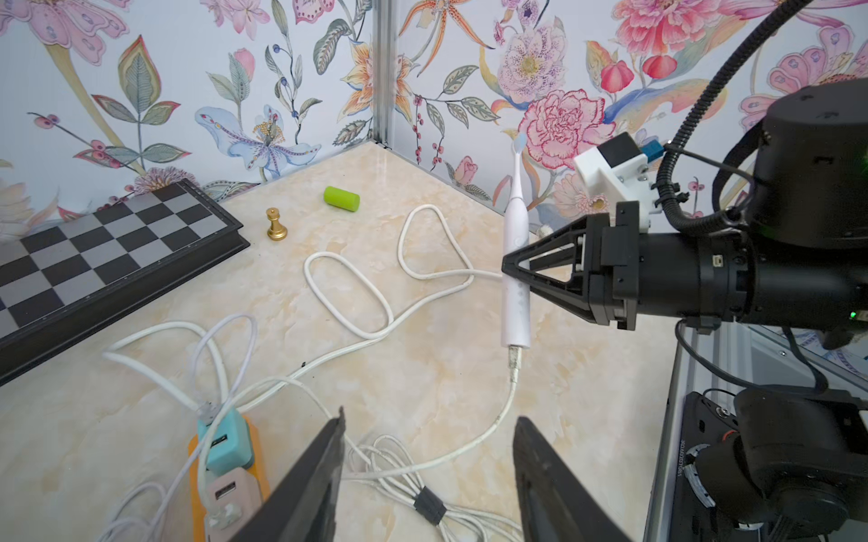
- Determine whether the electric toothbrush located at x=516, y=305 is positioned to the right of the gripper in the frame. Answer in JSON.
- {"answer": true}
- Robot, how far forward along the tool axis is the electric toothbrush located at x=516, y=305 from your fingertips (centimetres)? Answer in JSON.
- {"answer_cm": 15.2}
